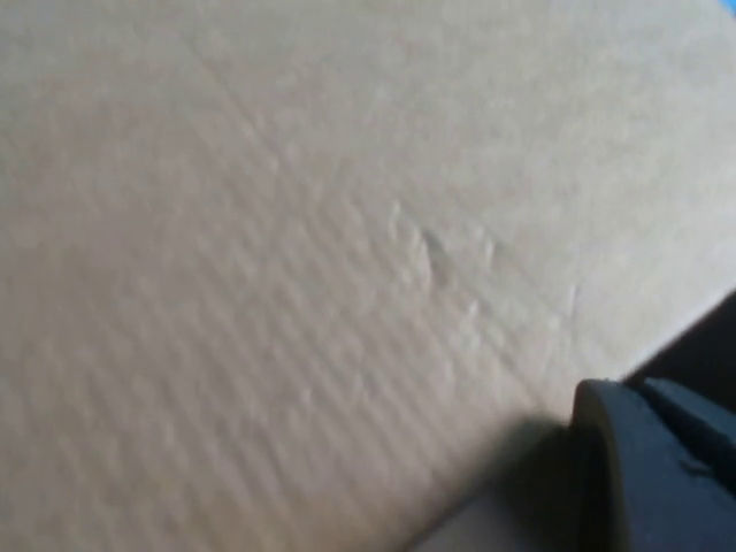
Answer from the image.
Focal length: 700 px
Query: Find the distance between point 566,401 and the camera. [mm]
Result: Point 566,401 sits about 129 mm away.
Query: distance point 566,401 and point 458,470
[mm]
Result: Best guess: 26 mm.
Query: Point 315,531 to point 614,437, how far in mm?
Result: roughly 47 mm
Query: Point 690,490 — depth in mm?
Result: About 84 mm.
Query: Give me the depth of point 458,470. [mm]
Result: Roughly 118 mm.
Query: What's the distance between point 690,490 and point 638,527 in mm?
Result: Around 12 mm, point to point.
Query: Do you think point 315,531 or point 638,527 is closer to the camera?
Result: Pretty sure it's point 638,527.
